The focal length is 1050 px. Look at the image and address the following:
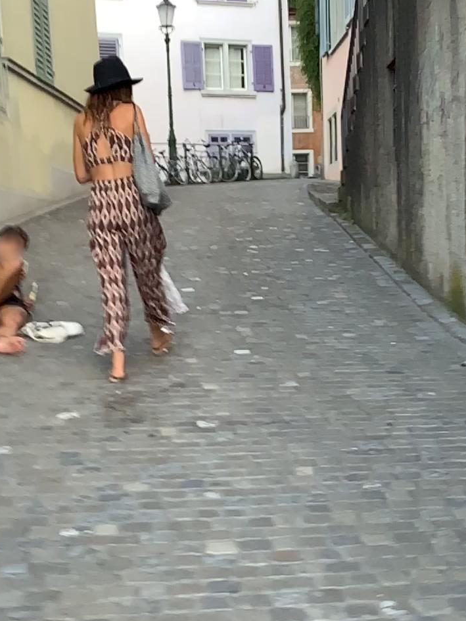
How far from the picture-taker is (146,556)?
3.20m

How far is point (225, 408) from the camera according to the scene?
4.70 meters

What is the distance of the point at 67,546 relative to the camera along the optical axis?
329cm

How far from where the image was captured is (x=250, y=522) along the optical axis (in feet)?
11.4

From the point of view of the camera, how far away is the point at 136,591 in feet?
9.67

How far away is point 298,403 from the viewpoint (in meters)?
4.78
